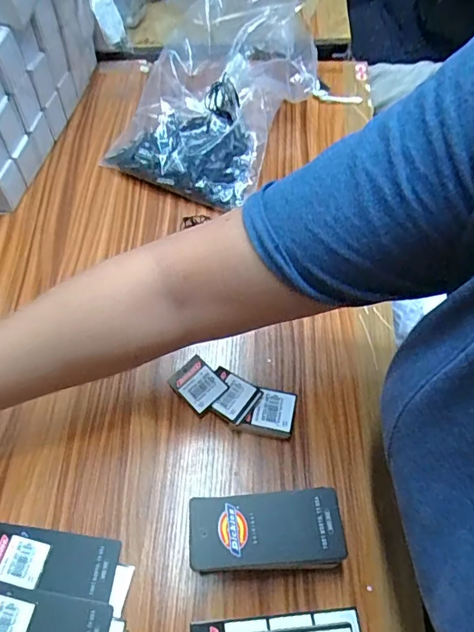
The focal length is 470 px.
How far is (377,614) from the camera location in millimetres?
325

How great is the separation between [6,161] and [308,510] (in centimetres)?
46.7

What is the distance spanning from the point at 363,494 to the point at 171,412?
0.18m

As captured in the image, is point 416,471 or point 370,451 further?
point 370,451

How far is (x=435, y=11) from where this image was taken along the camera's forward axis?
108.6 cm

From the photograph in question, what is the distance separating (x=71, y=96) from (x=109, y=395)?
16.48 inches

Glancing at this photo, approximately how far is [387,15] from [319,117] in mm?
670

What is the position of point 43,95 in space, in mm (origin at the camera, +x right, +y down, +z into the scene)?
(-226, -246, 562)

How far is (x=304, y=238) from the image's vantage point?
25.7 cm

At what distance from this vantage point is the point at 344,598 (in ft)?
1.09

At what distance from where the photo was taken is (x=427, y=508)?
0.26 meters

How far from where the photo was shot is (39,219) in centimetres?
52.5

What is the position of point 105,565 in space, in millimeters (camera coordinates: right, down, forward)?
(-103, 198, 335)

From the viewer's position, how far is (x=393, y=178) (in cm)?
23.5

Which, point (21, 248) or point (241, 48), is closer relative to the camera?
point (21, 248)

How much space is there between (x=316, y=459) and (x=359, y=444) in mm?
39

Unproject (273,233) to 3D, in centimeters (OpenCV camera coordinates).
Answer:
(1.8, -4.2, 26.6)

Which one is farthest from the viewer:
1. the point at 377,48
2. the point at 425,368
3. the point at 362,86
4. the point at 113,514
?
the point at 377,48

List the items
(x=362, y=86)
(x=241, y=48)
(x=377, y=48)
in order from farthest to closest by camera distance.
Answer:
(x=377, y=48), (x=362, y=86), (x=241, y=48)

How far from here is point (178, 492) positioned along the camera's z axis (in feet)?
1.21

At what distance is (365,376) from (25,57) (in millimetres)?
479

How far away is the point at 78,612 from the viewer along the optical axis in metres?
0.31

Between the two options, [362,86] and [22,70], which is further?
[362,86]
